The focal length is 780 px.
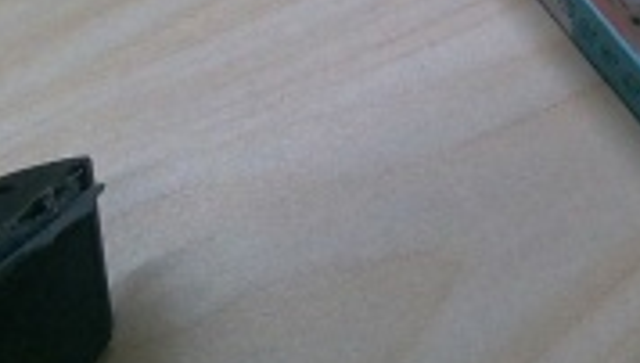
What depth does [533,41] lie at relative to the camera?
12.1 cm

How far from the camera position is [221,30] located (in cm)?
12.3

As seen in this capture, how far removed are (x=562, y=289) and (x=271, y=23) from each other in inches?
2.36

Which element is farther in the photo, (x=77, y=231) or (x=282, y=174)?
(x=282, y=174)

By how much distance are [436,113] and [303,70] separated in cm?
2.1

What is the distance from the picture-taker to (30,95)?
0.12 m

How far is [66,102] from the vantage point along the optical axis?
4.66 inches

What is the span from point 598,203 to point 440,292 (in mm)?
27

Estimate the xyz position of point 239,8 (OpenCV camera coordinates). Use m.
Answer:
(-0.012, -0.027, 0.125)

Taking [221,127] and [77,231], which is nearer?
[77,231]

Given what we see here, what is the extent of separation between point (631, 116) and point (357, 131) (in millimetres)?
42

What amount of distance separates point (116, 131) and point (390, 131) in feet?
0.13

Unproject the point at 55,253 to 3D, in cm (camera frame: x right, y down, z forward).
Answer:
(-2.5, 0.7, 8.0)

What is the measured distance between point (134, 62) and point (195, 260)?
0.110 ft

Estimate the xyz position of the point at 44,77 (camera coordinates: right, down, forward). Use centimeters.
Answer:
(-4.0, -1.6, 12.0)

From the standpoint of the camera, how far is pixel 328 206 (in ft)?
0.36

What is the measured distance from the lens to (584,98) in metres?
0.12

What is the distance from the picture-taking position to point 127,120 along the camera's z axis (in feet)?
0.38

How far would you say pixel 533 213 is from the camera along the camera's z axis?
0.11 m

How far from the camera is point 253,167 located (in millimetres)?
113
